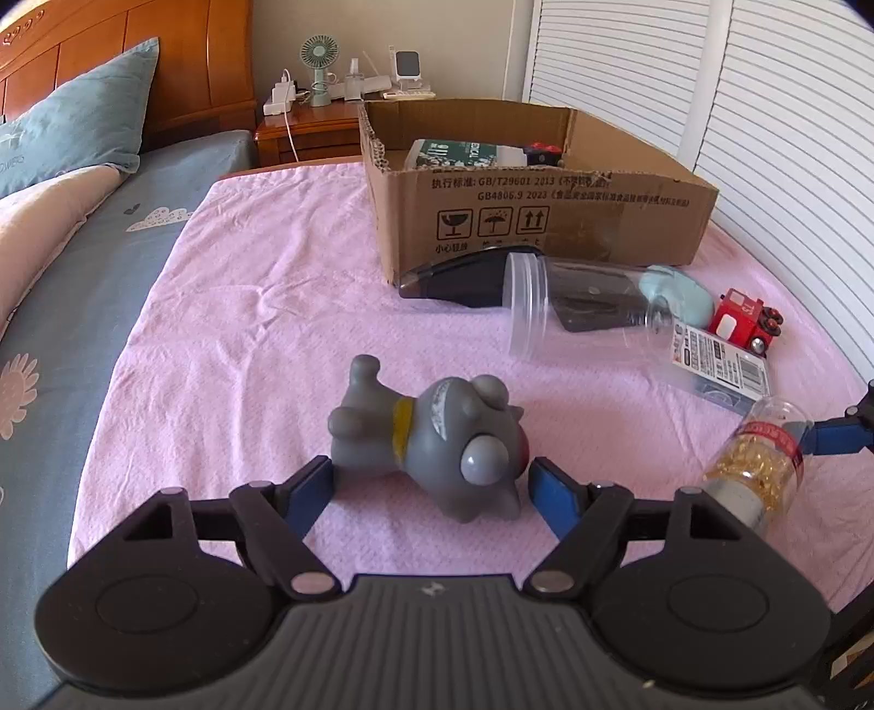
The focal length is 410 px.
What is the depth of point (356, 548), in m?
0.139
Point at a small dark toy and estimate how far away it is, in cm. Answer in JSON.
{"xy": [456, 439], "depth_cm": 12.3}
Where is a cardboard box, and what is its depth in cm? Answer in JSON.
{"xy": [620, 200], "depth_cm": 22.4}
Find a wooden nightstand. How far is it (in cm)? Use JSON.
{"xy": [326, 131], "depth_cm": 76.8}
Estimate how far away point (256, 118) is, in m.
0.839
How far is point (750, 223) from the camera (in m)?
0.466
